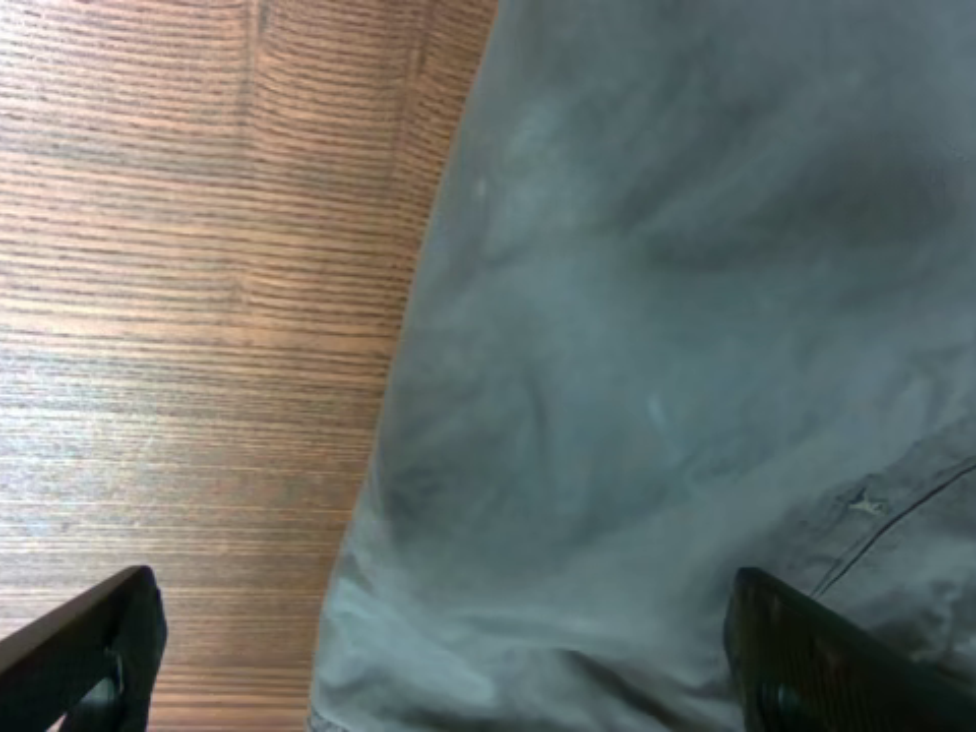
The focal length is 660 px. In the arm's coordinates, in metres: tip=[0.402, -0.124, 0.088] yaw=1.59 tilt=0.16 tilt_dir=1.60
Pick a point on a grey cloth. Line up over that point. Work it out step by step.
Grey cloth: pixel (749, 346)
Spot straight below the gripper: (391, 331)
Gap right in the picture ≈ 0.111 m
Gap up in the picture ≈ -0.011 m
Picture right, in the arm's axes = (cos(yaw), sin(yaw)) = (cos(1.59), sin(1.59)) = (-0.019, 1.000)
Picture up, in the arm's axes = (-sin(yaw), cos(yaw)) = (-1.000, -0.019)
Move = gap right * picture right + gap up * picture up = 0.111 * (-0.019, 1.000) + (-0.011) * (-1.000, -0.019) = (0.009, 0.111) m
Goal = tip + move = (0.402, -0.124) + (0.009, 0.111) = (0.411, -0.013) m
Length of the move = sqrt(0.009^2 + 0.111^2) = 0.111 m
Lined up before moving (within 0.02 m)? 0.111 >= 0.02, so no
